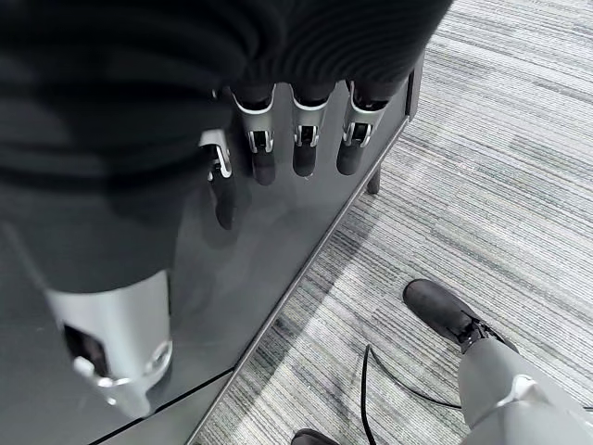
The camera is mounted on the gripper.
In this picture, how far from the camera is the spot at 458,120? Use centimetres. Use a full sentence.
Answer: Measured from the camera, the spot at 458,120 is 59.7 centimetres away.
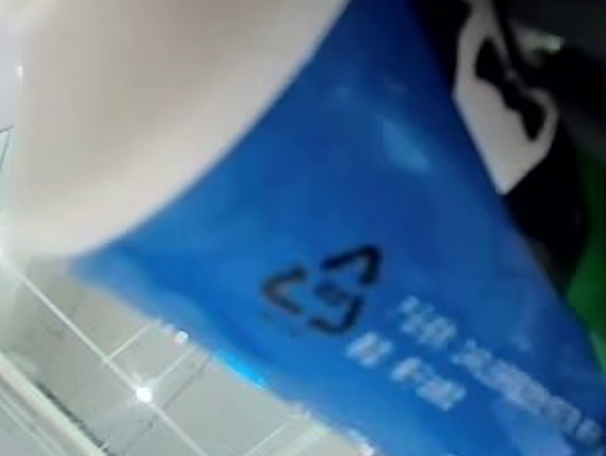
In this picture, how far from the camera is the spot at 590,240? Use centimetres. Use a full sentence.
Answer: Measured from the camera, the spot at 590,240 is 7.6 centimetres away.
